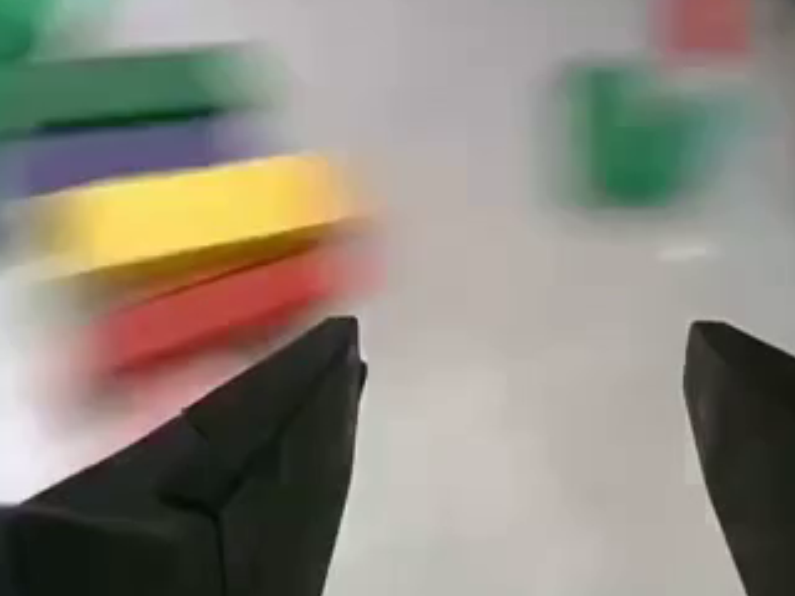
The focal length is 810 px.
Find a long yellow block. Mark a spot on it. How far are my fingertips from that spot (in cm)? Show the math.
Where the fingertips would meet: pixel (508, 364), depth ≈ 11.0 cm
Long yellow block: pixel (170, 224), depth ≈ 21.2 cm
Forward = object depth − fingertip depth = 21.2 − 11.0 = 10.2 cm
Right of the fingertips ≈ -8.0 cm
Down from the fingertips ≈ -1.9 cm
Distance = √(forward² + right² + down²) = √(10.2² + (-8.0)² + (-1.9)²) = 13.1 cm
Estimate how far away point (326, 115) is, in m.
0.295
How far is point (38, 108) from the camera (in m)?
0.225
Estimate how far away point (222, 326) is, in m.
0.212
